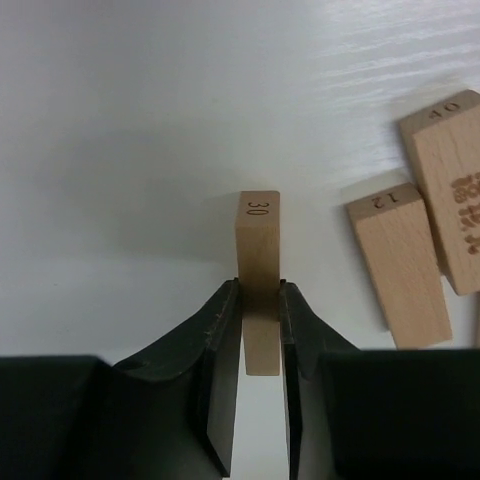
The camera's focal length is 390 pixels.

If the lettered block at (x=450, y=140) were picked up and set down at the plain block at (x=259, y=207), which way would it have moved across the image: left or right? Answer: left
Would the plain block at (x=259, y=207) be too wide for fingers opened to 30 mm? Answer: no
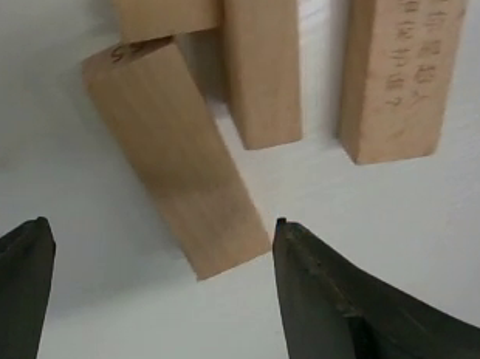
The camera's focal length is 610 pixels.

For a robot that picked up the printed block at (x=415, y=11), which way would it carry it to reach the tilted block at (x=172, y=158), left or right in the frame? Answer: left
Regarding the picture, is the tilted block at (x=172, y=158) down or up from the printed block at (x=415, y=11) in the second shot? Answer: down
